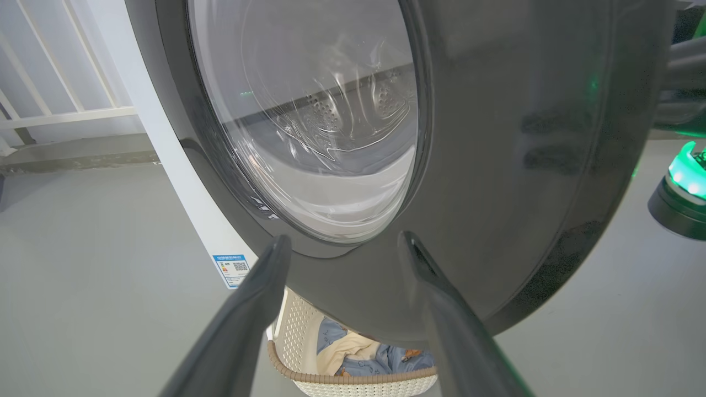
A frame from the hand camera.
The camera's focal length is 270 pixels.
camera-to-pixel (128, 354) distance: 51 centimeters.
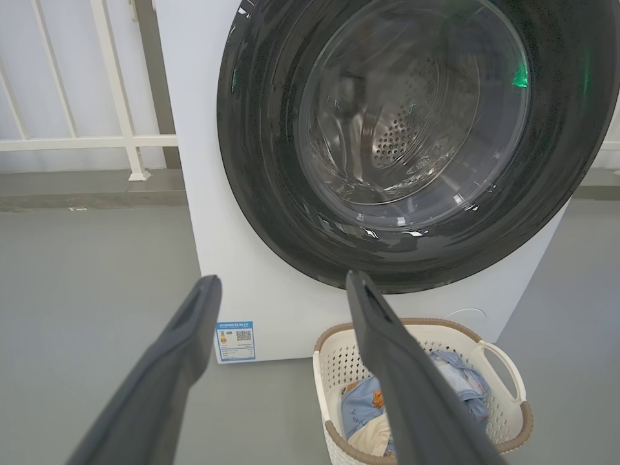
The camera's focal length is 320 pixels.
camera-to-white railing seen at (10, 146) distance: 103 centimeters.
